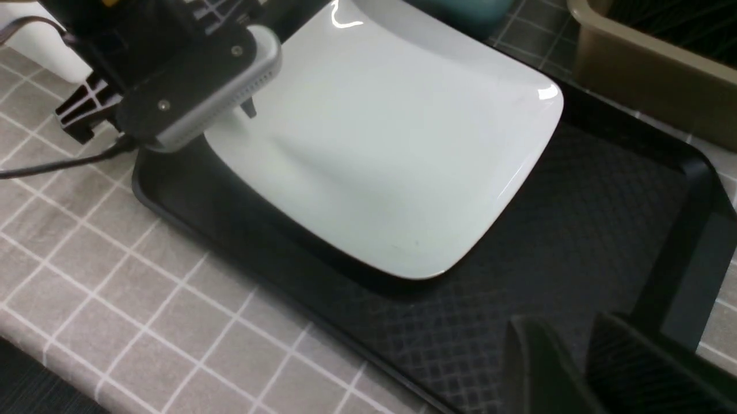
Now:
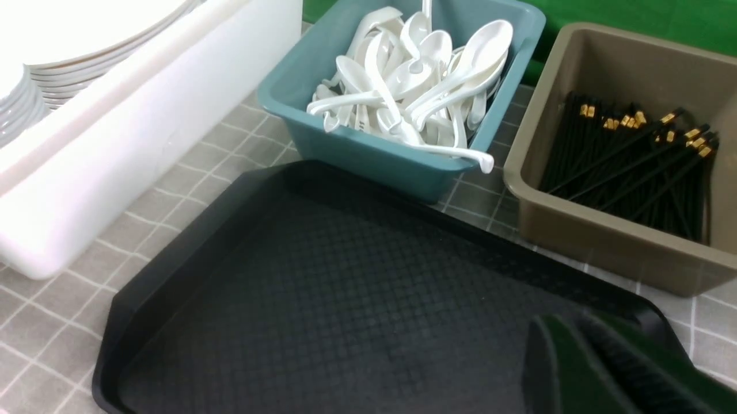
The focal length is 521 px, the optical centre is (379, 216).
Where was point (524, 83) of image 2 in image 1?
out of view
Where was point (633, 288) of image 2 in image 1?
[685, 140]
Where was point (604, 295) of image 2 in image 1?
[653, 144]
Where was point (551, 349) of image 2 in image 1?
on the gripper
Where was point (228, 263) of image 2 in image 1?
hidden
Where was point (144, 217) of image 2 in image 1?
hidden
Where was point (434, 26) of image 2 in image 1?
out of view
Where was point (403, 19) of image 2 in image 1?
out of view
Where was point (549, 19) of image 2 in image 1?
out of view
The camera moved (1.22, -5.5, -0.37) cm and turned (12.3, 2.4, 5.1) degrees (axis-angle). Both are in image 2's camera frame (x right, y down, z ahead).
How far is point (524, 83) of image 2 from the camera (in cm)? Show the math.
In image 1: out of view, so can't triangulate
Depth by eye ≈ 68.7 cm
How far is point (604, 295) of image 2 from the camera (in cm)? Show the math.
In image 1: (653, 144)
Lens distortion: small
Corrected for the turn = (653, 144) rotated by (-12.3, -2.4, -5.1) degrees = (621, 234)
Parallax in y = 234 - 295 = -61 px
Pixels from centre = 234 - 216 = 18 px
Depth = (focal length · move down - pixels from centre · move ahead) / parallax = (521 · (-5.5) - 18 · (-0.37)) / (-61) = (-2865.5 - (-6.66)) / (-61) = -2858.84 / (-61) = 46.9 cm
